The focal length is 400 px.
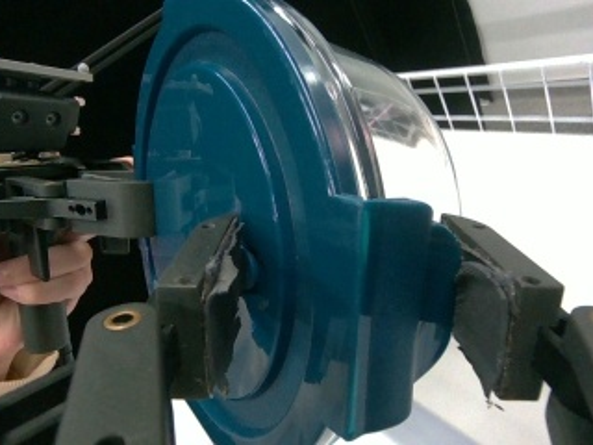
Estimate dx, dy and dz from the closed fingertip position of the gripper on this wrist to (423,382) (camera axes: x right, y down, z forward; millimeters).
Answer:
(109, 145, 265)

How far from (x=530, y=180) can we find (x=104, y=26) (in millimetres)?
1117

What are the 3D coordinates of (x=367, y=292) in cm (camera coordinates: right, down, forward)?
(1.4, 1.4, 8.0)

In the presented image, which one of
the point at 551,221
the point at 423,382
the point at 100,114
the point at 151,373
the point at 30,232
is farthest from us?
the point at 100,114

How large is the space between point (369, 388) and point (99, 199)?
0.14m

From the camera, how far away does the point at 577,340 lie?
64 mm

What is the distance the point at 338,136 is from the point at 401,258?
2.8 cm

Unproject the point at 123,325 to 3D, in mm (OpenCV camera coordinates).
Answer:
(-30, 18, 69)

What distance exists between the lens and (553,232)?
1.396 ft

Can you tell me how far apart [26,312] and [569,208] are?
50.2 centimetres

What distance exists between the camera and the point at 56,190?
0.18 metres

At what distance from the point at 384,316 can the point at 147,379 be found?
46 millimetres

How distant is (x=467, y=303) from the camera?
86 millimetres

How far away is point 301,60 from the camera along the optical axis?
89 millimetres

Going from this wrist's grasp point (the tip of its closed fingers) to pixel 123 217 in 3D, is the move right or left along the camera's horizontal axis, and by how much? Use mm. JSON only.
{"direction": "left", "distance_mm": 87}

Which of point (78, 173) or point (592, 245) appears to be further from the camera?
point (592, 245)

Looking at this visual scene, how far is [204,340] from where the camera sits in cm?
7.4

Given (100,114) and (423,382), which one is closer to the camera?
(423,382)

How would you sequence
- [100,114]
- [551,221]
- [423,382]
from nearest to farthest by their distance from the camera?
[423,382] < [551,221] < [100,114]

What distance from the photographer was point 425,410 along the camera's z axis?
36.4cm

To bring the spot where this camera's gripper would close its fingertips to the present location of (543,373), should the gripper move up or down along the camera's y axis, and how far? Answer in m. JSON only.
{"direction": "down", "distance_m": 0.021}

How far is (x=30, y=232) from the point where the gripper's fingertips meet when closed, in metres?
0.18

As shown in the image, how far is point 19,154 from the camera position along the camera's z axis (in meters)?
0.23

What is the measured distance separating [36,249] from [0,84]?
0.317 ft

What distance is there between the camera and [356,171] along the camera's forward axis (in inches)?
3.35

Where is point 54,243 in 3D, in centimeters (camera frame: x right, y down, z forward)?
(-14.3, 1.3, 24.0)

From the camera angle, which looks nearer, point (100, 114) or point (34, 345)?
point (34, 345)
